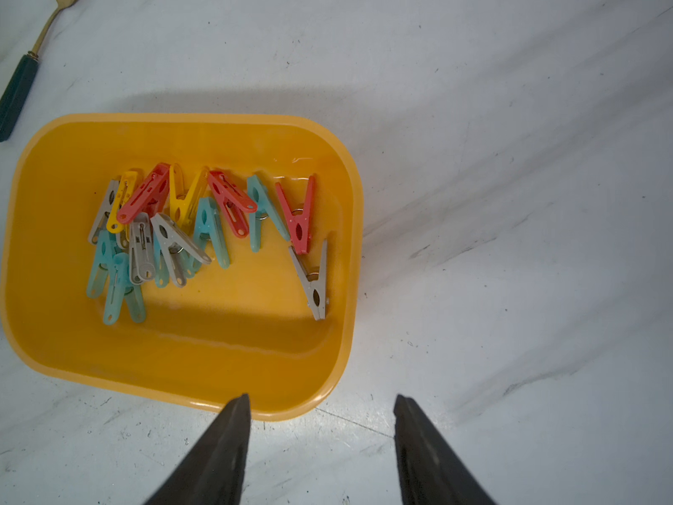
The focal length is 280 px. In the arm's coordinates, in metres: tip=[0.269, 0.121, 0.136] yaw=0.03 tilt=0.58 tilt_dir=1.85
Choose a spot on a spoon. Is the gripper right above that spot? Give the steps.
Spoon: at (11, 104)
Where the gripper would land: (343, 363)
Gap right in the picture ≈ -0.326 m
Gap up in the picture ≈ 0.198 m
Picture right, in the arm's axes = (cos(yaw), sin(yaw)) = (cos(0.03), sin(0.03)) = (1.000, 0.030)
Picture up, in the arm's axes = (-sin(yaw), cos(yaw)) = (-0.030, 1.000)
Move = gap right × picture right + gap up × picture up = -0.326 × (1.000, 0.030) + 0.198 × (-0.030, 1.000) = (-0.332, 0.188) m
Target = tip + move = (0.269, 0.121) + (-0.332, 0.188) = (-0.063, 0.309) m
Distance to move = √((-0.332)² + 0.188²) = 0.382 m
Lined up (within 0.02 m)? 0.382 ≥ 0.02, so no
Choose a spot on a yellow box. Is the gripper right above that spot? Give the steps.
Yellow box: at (229, 335)
Where the gripper would land: (343, 363)
Gap right in the picture ≈ -0.099 m
Gap up in the picture ≈ 0.000 m
Picture right, in the arm's axes = (cos(yaw), sin(yaw)) = (cos(0.03), sin(0.03)) = (1.000, 0.030)
Picture up, in the arm's axes = (-sin(yaw), cos(yaw)) = (-0.030, 1.000)
Move = gap right × picture right + gap up × picture up = -0.099 × (1.000, 0.030) + 0.000 × (-0.030, 1.000) = (-0.099, -0.003) m
Target = tip + move = (0.269, 0.121) + (-0.099, -0.003) = (0.170, 0.118) m
Distance to move = √((-0.099)² + (-0.003)²) = 0.099 m
Lined up (within 0.02 m)? 0.099 ≥ 0.02, so no
